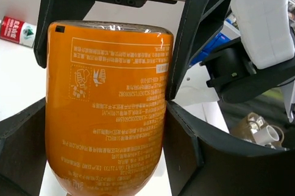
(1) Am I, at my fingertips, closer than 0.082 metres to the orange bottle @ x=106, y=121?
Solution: yes
